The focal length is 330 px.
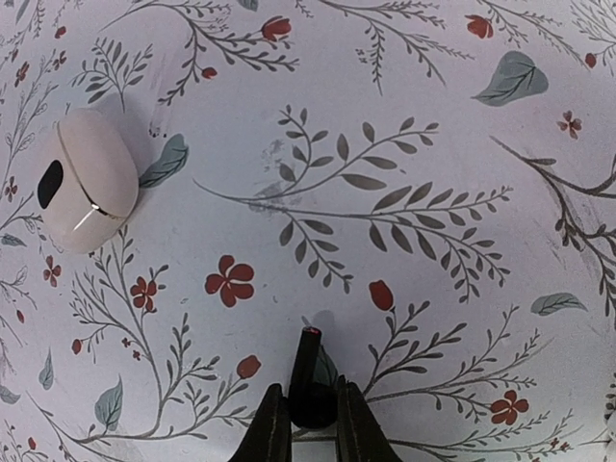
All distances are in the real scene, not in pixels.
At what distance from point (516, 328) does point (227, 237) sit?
99 millimetres

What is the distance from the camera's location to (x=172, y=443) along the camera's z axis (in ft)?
0.338

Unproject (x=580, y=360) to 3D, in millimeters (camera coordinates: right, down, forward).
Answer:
(96, 47, 82)

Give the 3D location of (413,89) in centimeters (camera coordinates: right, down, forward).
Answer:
(3.4, -4.6, 9.8)

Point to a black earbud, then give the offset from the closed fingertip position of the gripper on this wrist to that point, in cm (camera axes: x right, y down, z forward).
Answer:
[310,386], offset (-0.1, -0.3, 0.1)

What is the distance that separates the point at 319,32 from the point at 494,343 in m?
0.122

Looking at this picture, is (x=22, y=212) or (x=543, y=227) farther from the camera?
(x=22, y=212)

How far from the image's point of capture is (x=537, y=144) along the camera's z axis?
0.091 metres

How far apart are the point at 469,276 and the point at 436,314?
0.015 metres

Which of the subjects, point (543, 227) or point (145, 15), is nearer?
point (543, 227)

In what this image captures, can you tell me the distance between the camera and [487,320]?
90mm

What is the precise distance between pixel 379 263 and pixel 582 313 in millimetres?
77

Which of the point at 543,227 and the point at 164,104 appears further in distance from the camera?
the point at 164,104

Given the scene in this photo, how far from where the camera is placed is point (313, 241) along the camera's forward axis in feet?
0.329

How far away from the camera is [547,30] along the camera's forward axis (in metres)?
0.091

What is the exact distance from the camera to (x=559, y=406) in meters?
0.082

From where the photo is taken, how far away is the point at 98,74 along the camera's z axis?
0.121m

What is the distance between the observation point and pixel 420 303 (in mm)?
94
